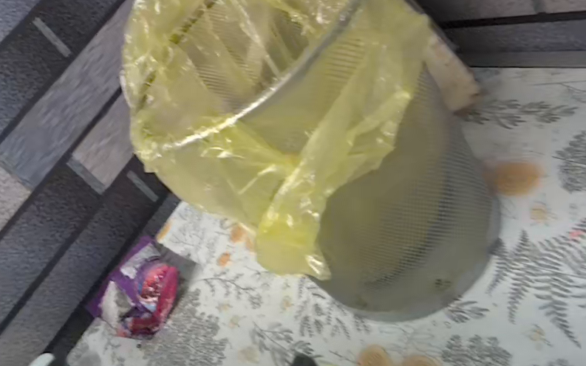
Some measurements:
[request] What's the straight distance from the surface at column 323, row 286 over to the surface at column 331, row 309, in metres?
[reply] 0.037 m
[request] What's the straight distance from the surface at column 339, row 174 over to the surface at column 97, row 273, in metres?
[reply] 0.596 m
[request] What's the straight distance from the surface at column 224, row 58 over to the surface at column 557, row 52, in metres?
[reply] 0.359 m
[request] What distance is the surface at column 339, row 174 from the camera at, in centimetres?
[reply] 32.5 cm
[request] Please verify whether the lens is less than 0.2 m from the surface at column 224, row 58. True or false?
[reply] false
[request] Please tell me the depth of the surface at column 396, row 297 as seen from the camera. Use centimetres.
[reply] 47.6 cm
